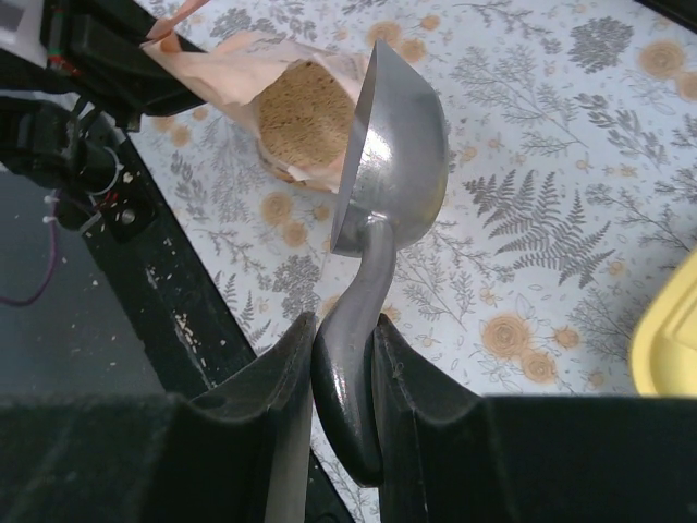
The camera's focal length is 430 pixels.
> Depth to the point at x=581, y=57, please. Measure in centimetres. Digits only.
43.9
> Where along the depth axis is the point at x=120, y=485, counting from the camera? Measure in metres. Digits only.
0.031
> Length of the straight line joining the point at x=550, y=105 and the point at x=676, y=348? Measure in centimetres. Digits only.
26.7
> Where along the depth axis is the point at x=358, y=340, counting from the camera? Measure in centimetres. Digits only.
12.0
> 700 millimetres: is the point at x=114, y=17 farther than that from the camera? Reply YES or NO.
NO
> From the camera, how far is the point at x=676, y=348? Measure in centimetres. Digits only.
30.0
